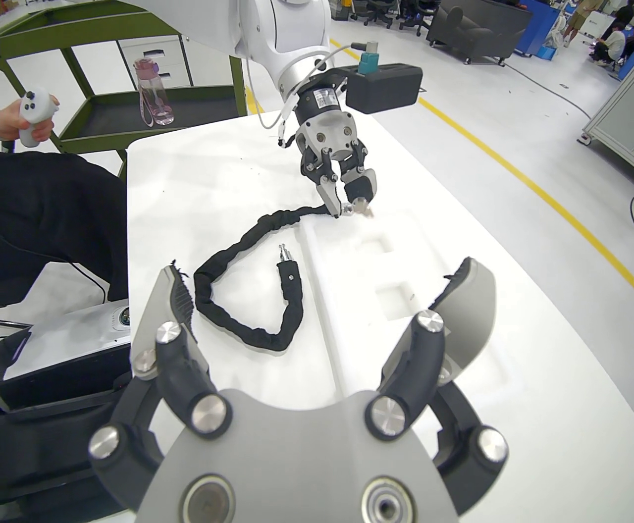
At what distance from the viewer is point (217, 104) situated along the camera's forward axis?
918mm

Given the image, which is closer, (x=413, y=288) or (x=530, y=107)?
(x=413, y=288)

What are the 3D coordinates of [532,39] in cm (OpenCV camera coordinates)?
(341.5, -322.0, 302.6)

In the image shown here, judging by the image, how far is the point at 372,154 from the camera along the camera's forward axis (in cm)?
53.2

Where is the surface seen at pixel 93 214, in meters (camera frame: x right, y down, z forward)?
(-0.432, -0.082, 0.474)

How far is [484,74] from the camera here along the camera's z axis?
2.628 meters

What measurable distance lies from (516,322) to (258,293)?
389 mm

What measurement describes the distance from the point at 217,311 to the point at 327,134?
0.876ft

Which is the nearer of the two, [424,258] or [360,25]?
[424,258]

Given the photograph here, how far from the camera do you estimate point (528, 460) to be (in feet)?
0.801

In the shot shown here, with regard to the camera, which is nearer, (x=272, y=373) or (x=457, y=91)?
(x=272, y=373)

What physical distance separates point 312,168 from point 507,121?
273.5 centimetres

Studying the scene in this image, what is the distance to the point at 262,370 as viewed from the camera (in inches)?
11.89

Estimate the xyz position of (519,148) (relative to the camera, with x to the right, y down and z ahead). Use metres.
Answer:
(1.702, -0.845, 1.743)

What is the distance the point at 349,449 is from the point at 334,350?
0.787 ft

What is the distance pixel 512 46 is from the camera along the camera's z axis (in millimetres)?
2727

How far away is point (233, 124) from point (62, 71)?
3366 millimetres

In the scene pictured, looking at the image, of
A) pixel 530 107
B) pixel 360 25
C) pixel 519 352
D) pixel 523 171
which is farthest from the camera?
pixel 360 25

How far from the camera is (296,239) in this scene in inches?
15.94

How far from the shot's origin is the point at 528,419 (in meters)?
0.267

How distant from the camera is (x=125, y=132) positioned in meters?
0.727

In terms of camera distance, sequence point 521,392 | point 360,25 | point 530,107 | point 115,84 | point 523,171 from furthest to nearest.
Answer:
point 360,25, point 530,107, point 115,84, point 523,171, point 521,392

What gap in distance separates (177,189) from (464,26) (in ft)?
13.728
